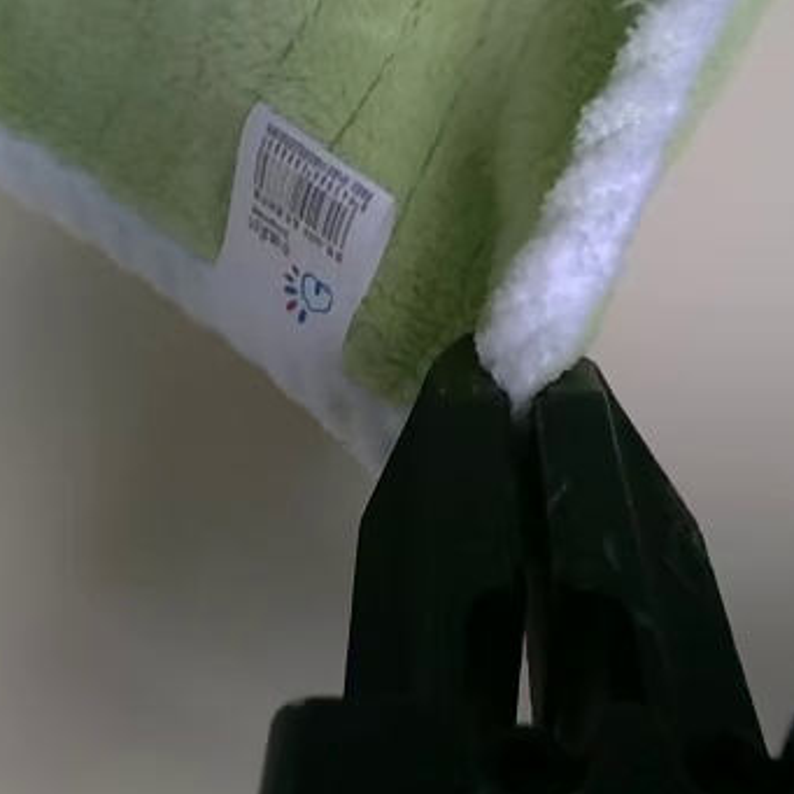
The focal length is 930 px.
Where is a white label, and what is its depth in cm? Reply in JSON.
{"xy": [310, 222], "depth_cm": 14.8}
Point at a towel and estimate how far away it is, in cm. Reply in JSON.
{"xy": [348, 8], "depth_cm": 14.7}
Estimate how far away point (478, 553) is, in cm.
7.9
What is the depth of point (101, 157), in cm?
15.5
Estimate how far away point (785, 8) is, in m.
0.196
